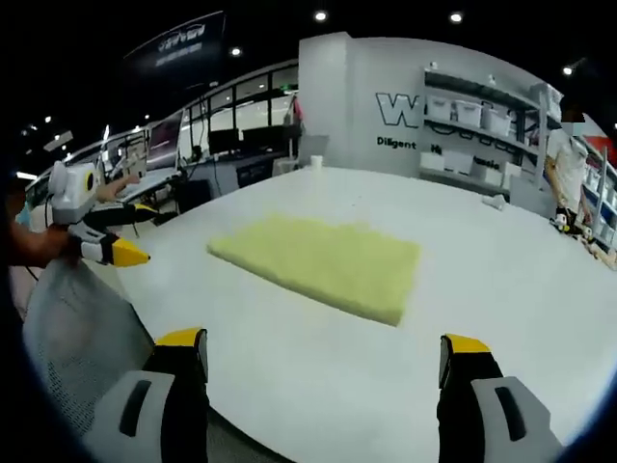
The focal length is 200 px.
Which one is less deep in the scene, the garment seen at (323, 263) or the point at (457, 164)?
The garment seen at (323, 263).
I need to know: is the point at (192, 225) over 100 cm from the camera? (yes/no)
No
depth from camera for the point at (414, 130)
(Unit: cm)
Depth: 215.8 cm.
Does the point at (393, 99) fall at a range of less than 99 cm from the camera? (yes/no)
No
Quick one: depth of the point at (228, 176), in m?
Around 2.101 m.
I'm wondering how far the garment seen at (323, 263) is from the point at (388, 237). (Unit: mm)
It comes to 160 mm.
